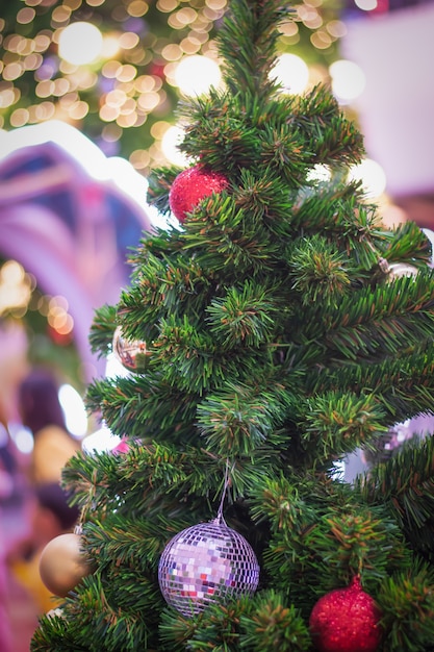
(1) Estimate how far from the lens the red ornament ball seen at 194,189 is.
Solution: 854 millimeters.
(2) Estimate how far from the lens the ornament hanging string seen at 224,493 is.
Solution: 791 millimeters.
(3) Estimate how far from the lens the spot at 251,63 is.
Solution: 919 millimeters.
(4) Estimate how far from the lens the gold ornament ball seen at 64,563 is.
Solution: 866 millimeters.
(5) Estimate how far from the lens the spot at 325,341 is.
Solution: 867 millimeters.
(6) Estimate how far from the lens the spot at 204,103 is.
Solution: 857 millimeters.
